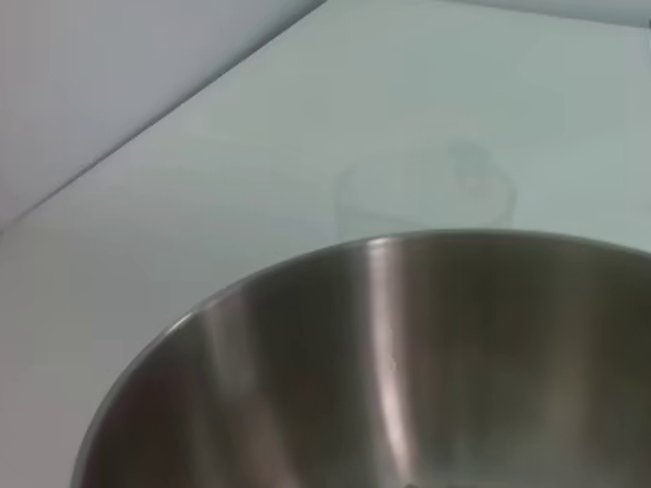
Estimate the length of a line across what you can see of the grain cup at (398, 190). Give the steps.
Real size ≈ 9.3 cm
Endpoints: (335, 195), (510, 182)
Apparent size = √((510 - 335)² + (195 - 182)²) = 175 px
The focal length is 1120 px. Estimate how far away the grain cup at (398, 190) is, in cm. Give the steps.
Distance = focal length × real size / apparent size = 1120 × 9.3 / 175 = 59.5 cm
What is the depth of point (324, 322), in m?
0.383
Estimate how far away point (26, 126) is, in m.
0.554
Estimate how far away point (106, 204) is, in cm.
57.7
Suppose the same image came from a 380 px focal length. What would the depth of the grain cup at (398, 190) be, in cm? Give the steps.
Distance = focal length × real size / apparent size = 380 × 9.3 / 175 = 20.2 cm
